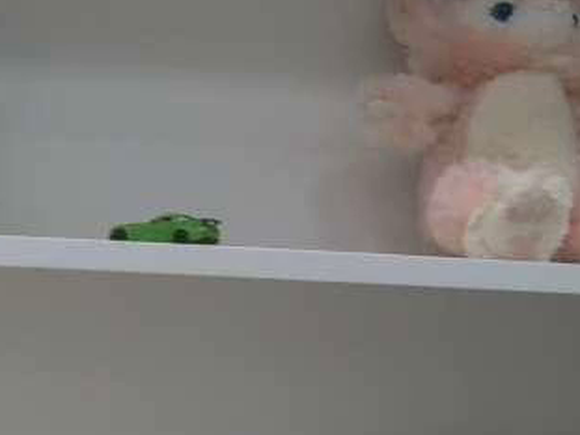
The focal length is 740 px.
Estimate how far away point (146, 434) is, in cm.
68.5
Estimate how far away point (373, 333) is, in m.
0.687
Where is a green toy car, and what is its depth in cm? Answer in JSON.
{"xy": [168, 228], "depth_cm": 51.6}
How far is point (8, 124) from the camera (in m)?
0.659
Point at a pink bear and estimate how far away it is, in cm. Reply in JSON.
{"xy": [508, 126], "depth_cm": 55.7}
